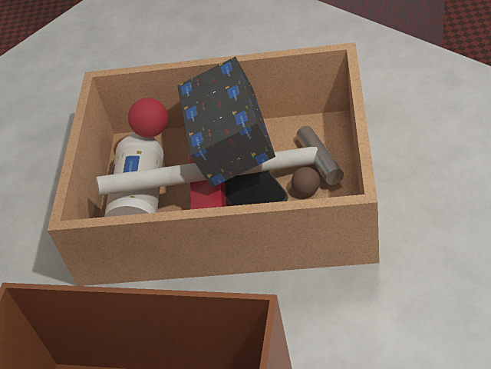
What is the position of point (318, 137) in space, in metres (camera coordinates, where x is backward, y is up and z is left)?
(-1.097, 0.067, -0.106)

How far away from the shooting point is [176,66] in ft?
3.623

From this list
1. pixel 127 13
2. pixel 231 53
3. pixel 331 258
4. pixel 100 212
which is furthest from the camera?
pixel 127 13

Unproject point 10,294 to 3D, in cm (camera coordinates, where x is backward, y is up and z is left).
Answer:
(-82.2, -11.9, 25.5)

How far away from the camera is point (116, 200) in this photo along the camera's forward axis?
3.321 feet

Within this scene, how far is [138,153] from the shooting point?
106.5 centimetres

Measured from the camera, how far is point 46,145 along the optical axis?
1.212 metres

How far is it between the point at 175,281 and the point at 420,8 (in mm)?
1243

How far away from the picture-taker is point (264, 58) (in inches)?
42.82

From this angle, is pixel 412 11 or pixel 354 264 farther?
pixel 412 11

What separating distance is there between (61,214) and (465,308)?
19.88 inches

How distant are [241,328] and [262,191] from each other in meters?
0.280

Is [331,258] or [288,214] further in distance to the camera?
[331,258]

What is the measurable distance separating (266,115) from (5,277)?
44.9 centimetres

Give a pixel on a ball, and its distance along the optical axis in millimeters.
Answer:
(305,181), 1029 millimeters

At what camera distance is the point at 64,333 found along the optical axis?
2.857 ft

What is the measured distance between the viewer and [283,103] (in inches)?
45.30

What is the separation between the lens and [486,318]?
894mm
